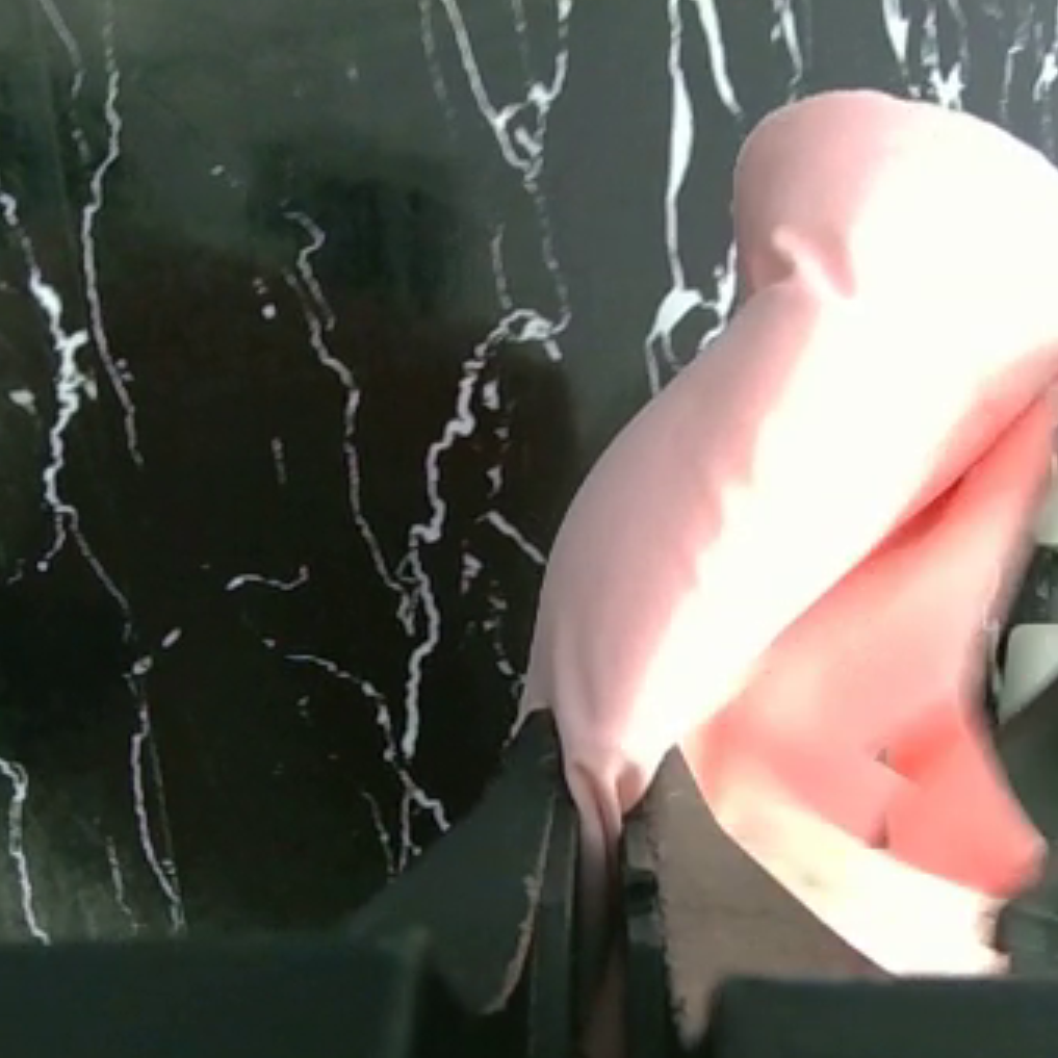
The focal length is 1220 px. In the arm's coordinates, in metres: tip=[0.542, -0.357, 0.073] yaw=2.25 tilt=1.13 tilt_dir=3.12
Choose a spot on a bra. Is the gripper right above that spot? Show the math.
Bra: pixel (841, 450)
Where the gripper would land: (316, 687)
Offset right in the picture: about 0.003 m
Offset up in the picture: about 0.036 m
Picture right, in the arm's axes = (cos(yaw), sin(yaw)) = (cos(2.25), sin(2.25)) = (-0.628, 0.778)
Picture up, in the arm's axes = (-sin(yaw), cos(yaw)) = (-0.778, -0.628)
Move = offset right * picture right + offset up * picture up = 0.003 * (-0.628, 0.778) + 0.036 * (-0.778, -0.628) = (-0.030, -0.020) m
Target = tip + move = (0.542, -0.357) + (-0.030, -0.020) = (0.512, -0.377) m
Distance to move = sqrt((-0.030)^2 + (-0.020)^2) = 0.036 m
Lined up (within 0.02 m)? 0.036 >= 0.02, so no
